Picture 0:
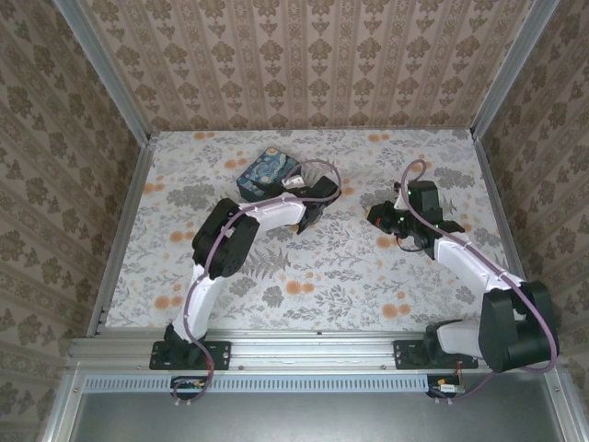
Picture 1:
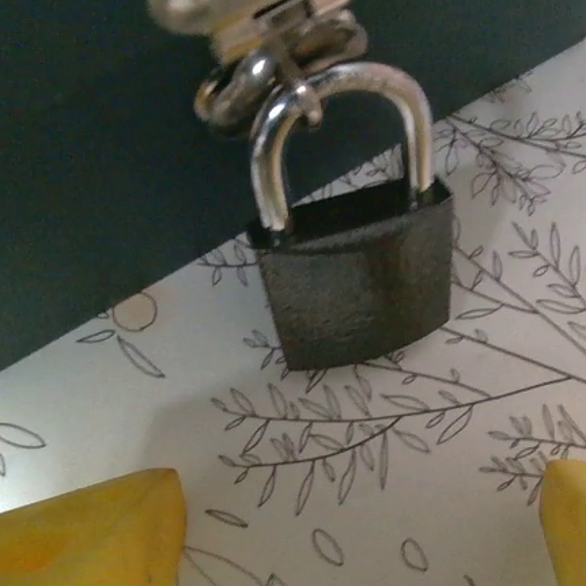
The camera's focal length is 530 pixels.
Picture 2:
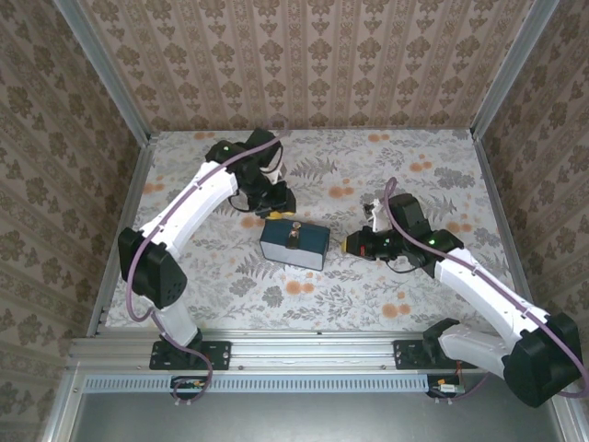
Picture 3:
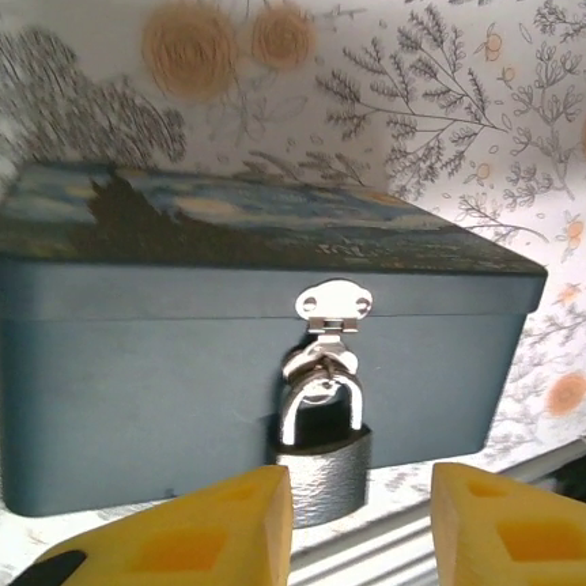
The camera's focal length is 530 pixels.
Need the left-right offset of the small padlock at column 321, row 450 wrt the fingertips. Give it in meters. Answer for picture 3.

0.011 m left

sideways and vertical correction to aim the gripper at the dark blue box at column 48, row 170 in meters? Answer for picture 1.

0.036 m left, then 0.059 m up

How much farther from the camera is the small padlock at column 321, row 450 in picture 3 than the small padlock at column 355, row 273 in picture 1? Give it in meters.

0.078 m

